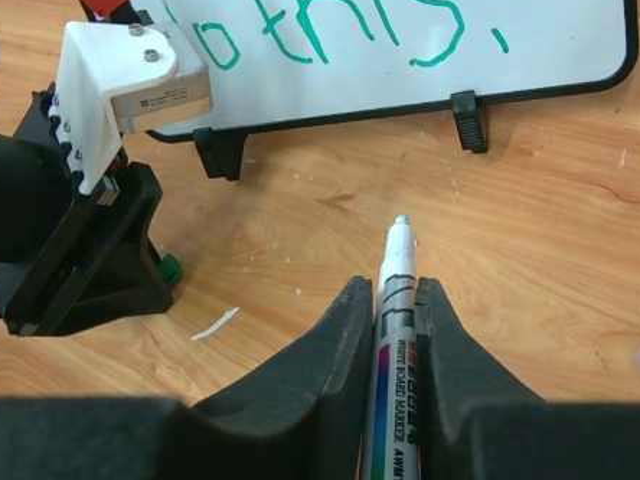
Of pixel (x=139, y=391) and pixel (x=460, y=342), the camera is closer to pixel (x=460, y=342).
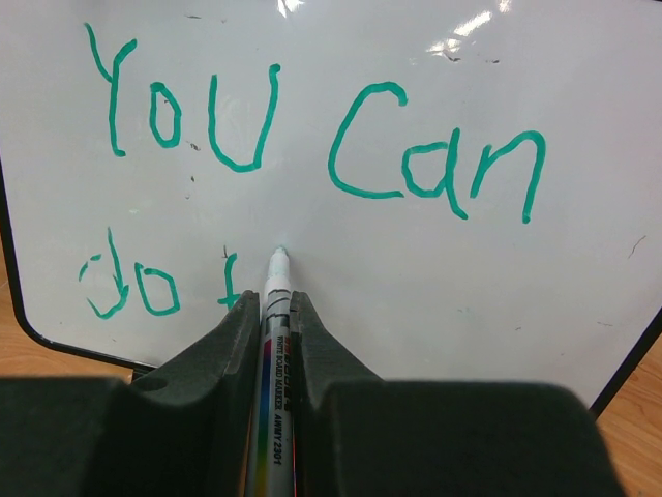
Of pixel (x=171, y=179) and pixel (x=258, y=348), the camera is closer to pixel (x=258, y=348).
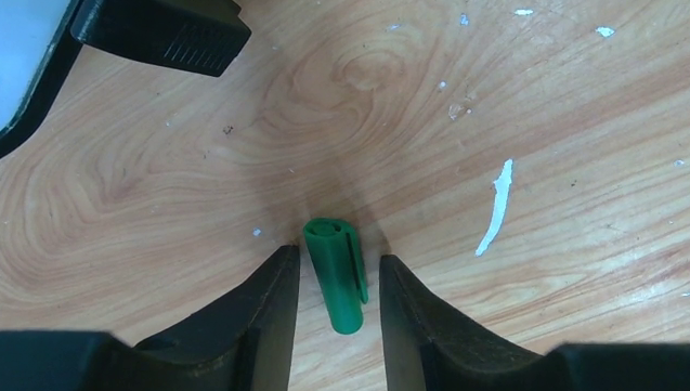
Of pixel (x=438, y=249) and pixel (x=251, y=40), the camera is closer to pixel (x=251, y=40).
